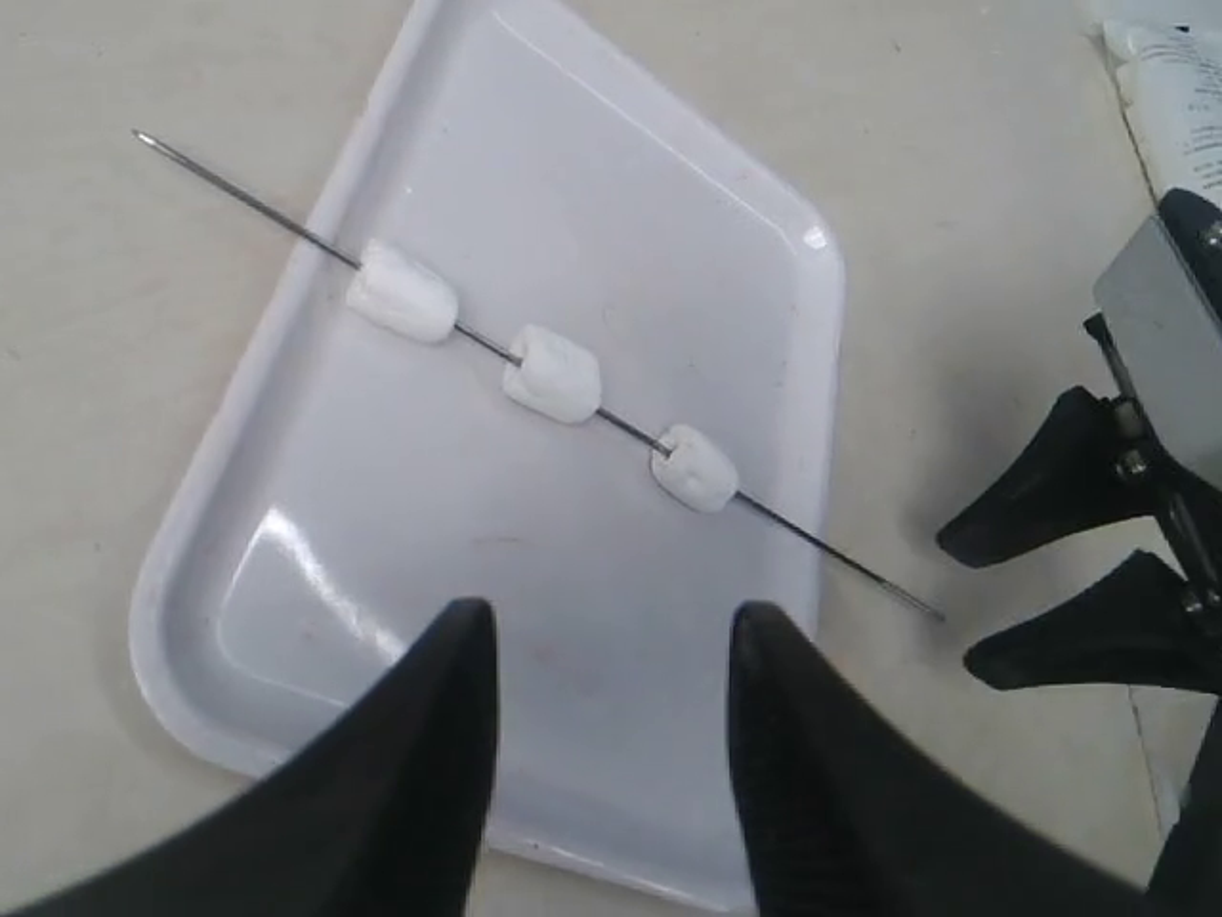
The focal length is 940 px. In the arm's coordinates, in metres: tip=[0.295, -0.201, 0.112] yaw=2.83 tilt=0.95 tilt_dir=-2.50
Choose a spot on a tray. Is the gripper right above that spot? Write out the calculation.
Tray: at (571, 190)
Going straight down, the gripper lands at: (272, 712)
Error right in the picture ≈ 0.080 m
Error up in the picture ≈ 0.171 m
Picture right, in the arm's axes = (cos(yaw), sin(yaw)) = (cos(2.83), sin(2.83)) = (-0.952, 0.307)
Picture up, in the arm's axes = (-sin(yaw), cos(yaw)) = (-0.307, -0.952)
Move = error right * picture right + error up * picture up = 0.080 * (-0.952, 0.307) + 0.171 * (-0.307, -0.952) = (-0.129, -0.138) m
Target = tip + move = (0.295, -0.201) + (-0.129, -0.138) = (0.166, -0.339) m
Distance to move = sqrt((-0.129)^2 + (-0.138)^2) = 0.189 m
Lined up (within 0.02 m)? 0.189 >= 0.02, so no
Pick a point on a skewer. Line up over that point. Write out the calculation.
Skewer: at (245, 193)
Going straight down, the gripper lands at: (272, 712)
Error right in the picture ≈ -0.022 m
Error up in the picture ≈ 0.126 m
Picture right, in the arm's axes = (cos(yaw), sin(yaw)) = (cos(2.83), sin(2.83)) = (-0.952, 0.307)
Picture up, in the arm's axes = (-sin(yaw), cos(yaw)) = (-0.307, -0.952)
Move = error right * picture right + error up * picture up = -0.022 * (-0.952, 0.307) + 0.126 * (-0.307, -0.952) = (-0.018, -0.127) m
Target = tip + move = (0.295, -0.201) + (-0.018, -0.127) = (0.277, -0.328) m
Distance to move = sqrt((-0.018)^2 + (-0.127)^2) = 0.128 m
Lined up before moving (within 0.02 m)? 0.128 >= 0.02, so no
